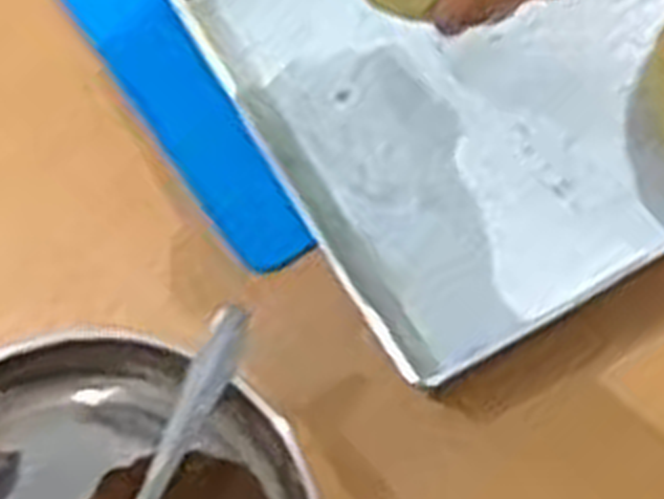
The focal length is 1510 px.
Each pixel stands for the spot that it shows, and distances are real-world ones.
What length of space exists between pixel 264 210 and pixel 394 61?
0.083 m

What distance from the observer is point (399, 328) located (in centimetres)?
60.9

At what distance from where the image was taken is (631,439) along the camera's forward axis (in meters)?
0.584

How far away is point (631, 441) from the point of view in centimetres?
58.4

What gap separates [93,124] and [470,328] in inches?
7.18

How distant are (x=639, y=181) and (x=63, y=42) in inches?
9.76

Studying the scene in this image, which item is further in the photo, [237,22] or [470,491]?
[237,22]

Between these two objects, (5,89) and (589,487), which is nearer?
(589,487)

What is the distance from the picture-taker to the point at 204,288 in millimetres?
629

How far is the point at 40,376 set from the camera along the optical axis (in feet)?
1.863

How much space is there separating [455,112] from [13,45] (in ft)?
0.608

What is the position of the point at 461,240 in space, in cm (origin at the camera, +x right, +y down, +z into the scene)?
(5.3, -0.4, 61.5)

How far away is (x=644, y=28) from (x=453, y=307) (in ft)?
0.457

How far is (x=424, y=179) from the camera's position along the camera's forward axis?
0.624 m

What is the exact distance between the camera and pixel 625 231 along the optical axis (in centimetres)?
60.8

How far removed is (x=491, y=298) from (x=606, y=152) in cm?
7.7

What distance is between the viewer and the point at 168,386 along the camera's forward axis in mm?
563

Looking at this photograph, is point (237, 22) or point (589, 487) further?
point (237, 22)

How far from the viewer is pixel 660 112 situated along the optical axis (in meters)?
0.604

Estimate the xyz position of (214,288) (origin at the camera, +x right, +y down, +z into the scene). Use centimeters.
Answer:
(-4.7, 1.6, 62.8)

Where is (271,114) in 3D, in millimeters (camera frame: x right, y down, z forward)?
(-25, -56, 642)
